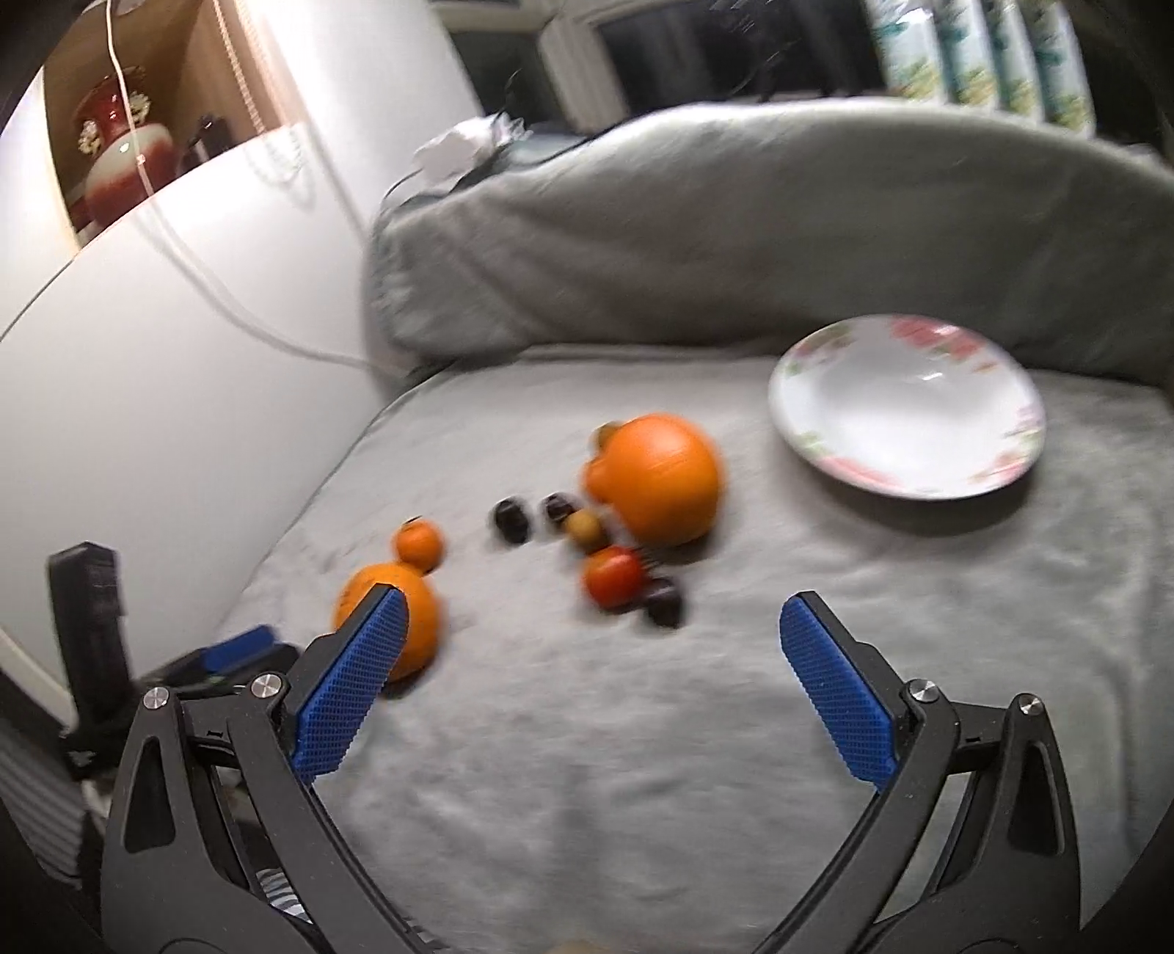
The real width of the large orange at 662,468 is roughly 5.9 cm.
The span of the tomato at 613,574 from edge to edge is 3.0 cm.
The tomato at 613,574 and the flowered plate at 899,405 are 21.4 cm apart.
